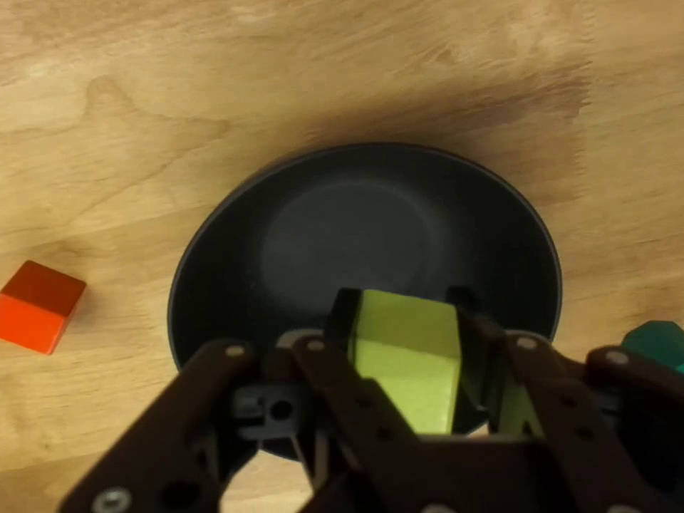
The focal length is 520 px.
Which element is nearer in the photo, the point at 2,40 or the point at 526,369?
the point at 526,369

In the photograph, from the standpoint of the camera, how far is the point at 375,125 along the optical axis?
25.4cm

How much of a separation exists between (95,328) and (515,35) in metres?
0.266

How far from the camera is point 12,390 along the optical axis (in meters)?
0.310

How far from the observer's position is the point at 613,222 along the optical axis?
29.4 cm

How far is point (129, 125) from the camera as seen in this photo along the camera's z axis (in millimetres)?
240

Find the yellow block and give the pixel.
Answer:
(408, 356)

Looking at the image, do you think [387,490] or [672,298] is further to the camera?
[672,298]

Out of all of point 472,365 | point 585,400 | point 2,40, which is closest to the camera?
point 585,400

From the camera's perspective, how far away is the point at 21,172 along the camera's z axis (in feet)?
0.804

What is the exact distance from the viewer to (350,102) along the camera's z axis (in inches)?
9.73

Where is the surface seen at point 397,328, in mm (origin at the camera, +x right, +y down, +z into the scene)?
(15, 20, 148)

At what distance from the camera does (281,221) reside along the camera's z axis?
0.268 metres

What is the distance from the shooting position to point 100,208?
0.258 m

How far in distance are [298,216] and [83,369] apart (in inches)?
6.54

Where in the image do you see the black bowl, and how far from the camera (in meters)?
(345, 234), 0.277 meters

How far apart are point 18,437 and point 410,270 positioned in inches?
10.86

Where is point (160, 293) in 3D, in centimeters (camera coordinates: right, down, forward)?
(-10.2, 2.1, 28.7)

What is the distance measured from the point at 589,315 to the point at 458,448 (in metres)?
0.262
